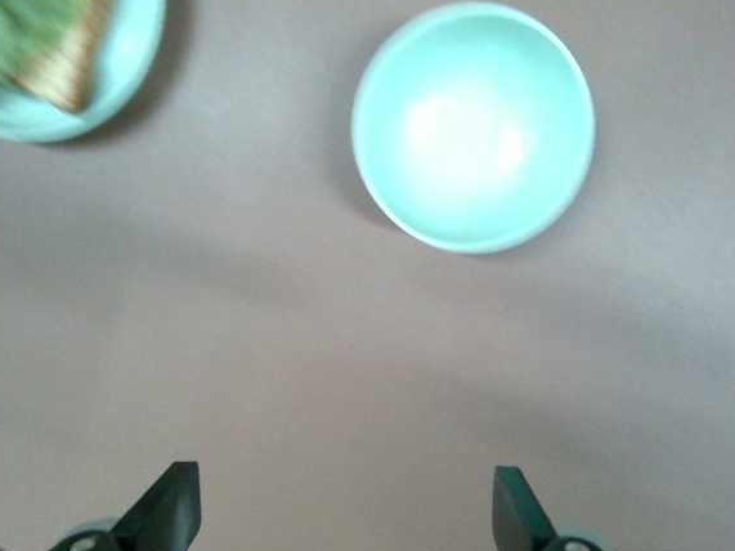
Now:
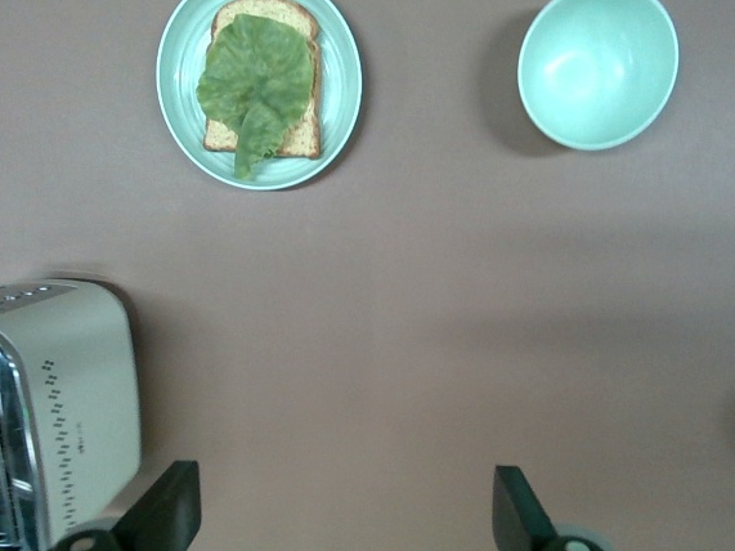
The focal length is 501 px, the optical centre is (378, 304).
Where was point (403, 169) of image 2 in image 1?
[199, 173]
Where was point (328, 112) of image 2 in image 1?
[111, 56]
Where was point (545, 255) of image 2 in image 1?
[353, 354]
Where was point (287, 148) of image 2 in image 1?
[27, 81]
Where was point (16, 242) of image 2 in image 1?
out of view
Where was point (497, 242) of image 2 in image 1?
[296, 315]
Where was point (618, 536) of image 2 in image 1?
out of view
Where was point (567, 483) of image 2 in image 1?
out of view
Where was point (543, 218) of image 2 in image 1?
[365, 306]
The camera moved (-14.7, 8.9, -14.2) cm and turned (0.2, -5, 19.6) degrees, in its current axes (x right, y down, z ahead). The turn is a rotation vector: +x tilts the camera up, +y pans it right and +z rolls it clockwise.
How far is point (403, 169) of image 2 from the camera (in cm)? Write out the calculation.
In image 1: (199, 173)
Lens distortion: small
Without the rotation = (199, 173) rotated by (-0.2, 5, -19.6) degrees = (214, 237)
Shift in x = 214 - 403 = -189 px
Pixels from centre = 214 - 378 = -164 px
Depth = (focal length * move right - pixels from centre * move ahead) / shift = (501 * (-14.7) - (-164) * (-14.2)) / (-189) = (-7364.7 - 2328.8) / (-189) = -9693.5 / (-189) = 51.3 cm
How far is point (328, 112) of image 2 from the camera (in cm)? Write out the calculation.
In image 1: (111, 56)
Lens distortion: small
Without the rotation = (111, 56) rotated by (-0.2, 5, -19.6) degrees = (101, 161)
Shift in x = 101 - 328 = -227 px
Pixels from centre = 101 - 378 = -277 px
Depth = (focal length * move right - pixels from centre * move ahead) / shift = (501 * (-14.7) - (-277) * (-14.2)) / (-227) = (-7364.7 - 3933.4) / (-227) = -11298.1 / (-227) = 49.8 cm
